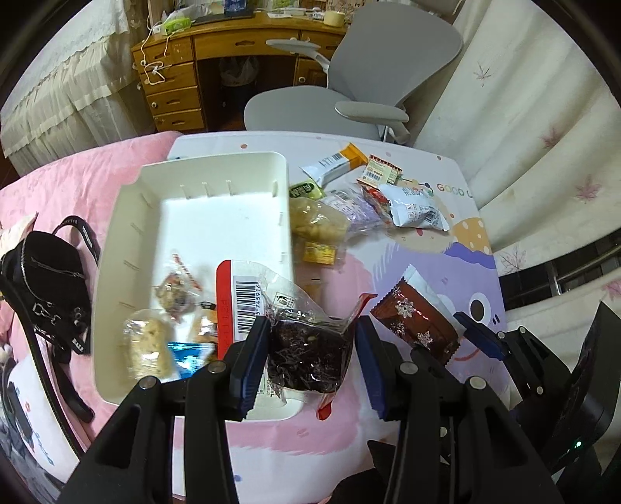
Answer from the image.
the spot at (281, 188) camera distance (inches): 11.8
viewer distance to the grey office chair at (368, 88) (inches): 24.9
